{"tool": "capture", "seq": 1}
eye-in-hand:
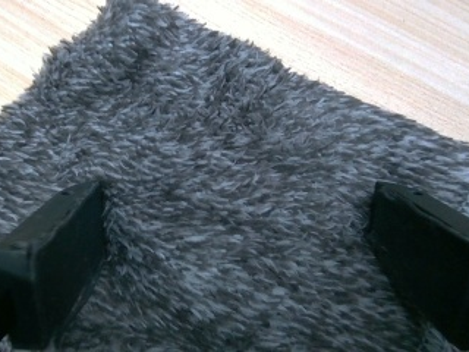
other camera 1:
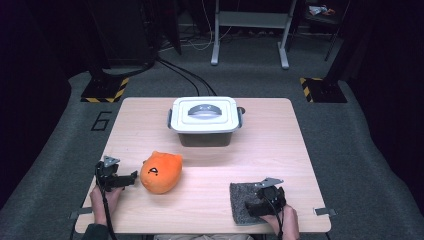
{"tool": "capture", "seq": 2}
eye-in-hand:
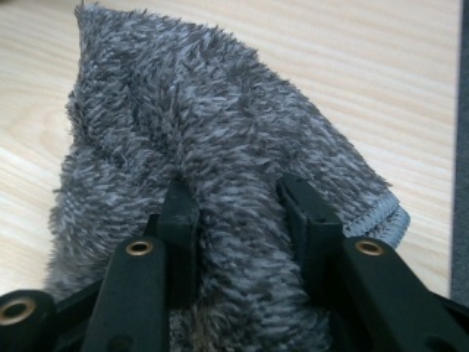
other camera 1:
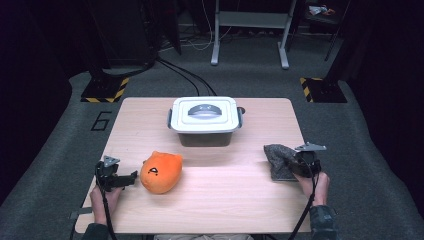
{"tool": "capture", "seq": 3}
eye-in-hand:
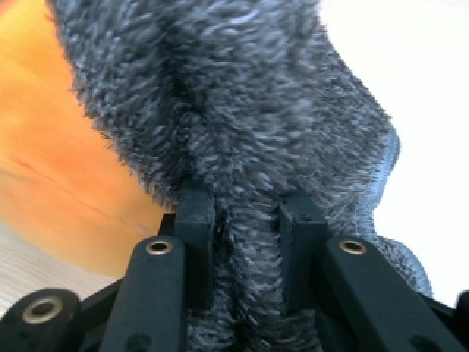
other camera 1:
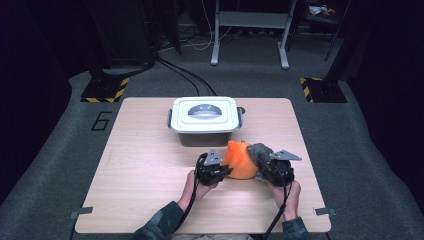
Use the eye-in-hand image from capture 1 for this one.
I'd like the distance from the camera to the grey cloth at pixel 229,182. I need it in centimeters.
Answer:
9.1 cm.
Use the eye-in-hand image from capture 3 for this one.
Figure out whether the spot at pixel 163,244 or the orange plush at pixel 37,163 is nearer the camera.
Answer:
The spot at pixel 163,244.
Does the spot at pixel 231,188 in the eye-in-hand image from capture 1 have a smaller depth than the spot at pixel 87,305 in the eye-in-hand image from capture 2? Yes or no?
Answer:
No.
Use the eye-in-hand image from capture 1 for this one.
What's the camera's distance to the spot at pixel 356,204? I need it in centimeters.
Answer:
9.3 cm.
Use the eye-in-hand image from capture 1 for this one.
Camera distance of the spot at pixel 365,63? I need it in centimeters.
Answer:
12.9 cm.
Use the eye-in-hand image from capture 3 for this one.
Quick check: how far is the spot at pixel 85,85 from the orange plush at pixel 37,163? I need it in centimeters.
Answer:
6.1 cm.
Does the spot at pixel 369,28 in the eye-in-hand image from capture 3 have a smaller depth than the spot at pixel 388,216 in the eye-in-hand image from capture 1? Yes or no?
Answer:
No.
